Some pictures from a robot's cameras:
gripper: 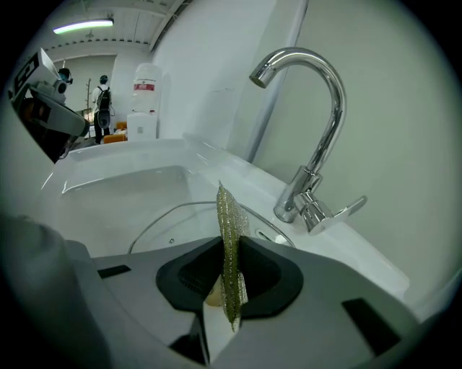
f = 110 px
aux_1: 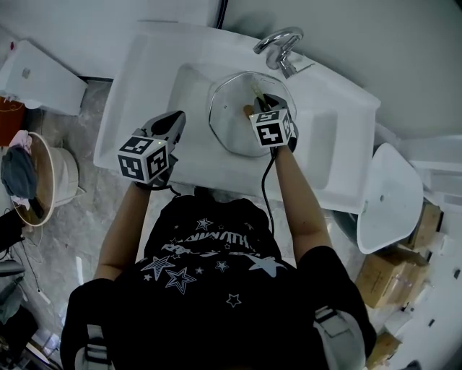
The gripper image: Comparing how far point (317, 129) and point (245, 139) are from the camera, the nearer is point (317, 129).
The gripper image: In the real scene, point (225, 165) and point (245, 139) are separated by 0.139 meters, point to point.
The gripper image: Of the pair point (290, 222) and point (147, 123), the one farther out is point (147, 123).
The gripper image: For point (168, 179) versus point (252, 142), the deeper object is point (252, 142).
